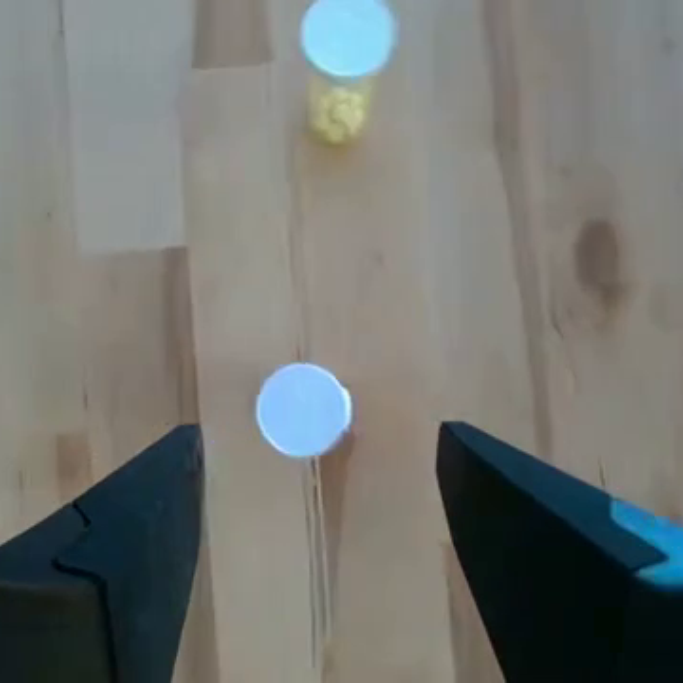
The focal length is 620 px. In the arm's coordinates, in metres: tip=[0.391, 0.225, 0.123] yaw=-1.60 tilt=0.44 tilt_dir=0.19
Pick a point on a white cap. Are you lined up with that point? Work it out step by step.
White cap: at (304, 405)
Spot straight below the gripper: (334, 424)
Gap right in the image ≈ -0.008 m
Gap up in the image ≈ 0.006 m
Image right, in the arm's axes = (cos(yaw), sin(yaw)) = (cos(-1.60), sin(-1.60)) = (-0.029, -1.000)
Image up, in the arm's axes = (-sin(yaw), cos(yaw)) = (1.000, -0.029)
Move = gap right × image right + gap up × image up = -0.008 × (-0.029, -1.000) + 0.006 × (1.000, -0.029) = (0.006, 0.008) m
Goal = tip + move = (0.391, 0.225) + (0.006, 0.008) = (0.397, 0.233) m
Length of the move = √(0.006² + 0.008²) = 0.010 m
Lined up (within 0.02 m)? 0.010 < 0.02, so yes
